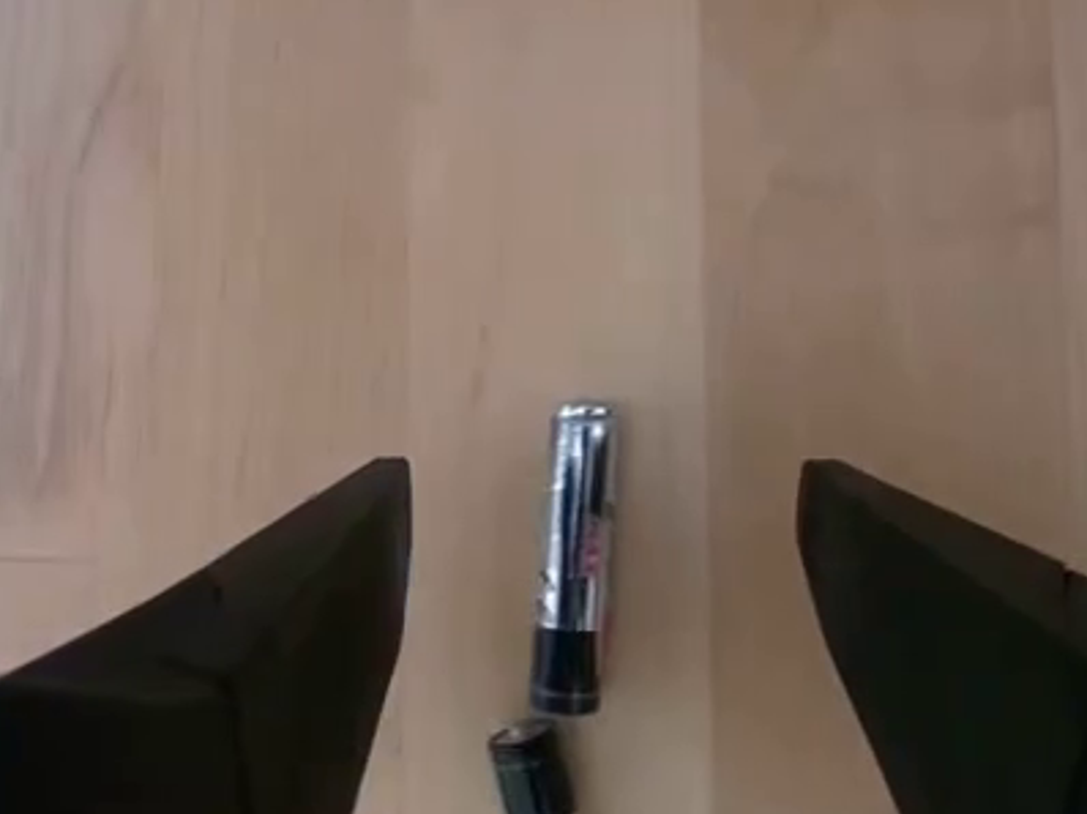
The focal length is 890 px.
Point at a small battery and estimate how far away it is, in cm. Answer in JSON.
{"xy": [585, 427], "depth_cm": 13.0}
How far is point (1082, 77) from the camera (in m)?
0.12
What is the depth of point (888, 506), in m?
0.09
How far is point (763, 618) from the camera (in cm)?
12.3
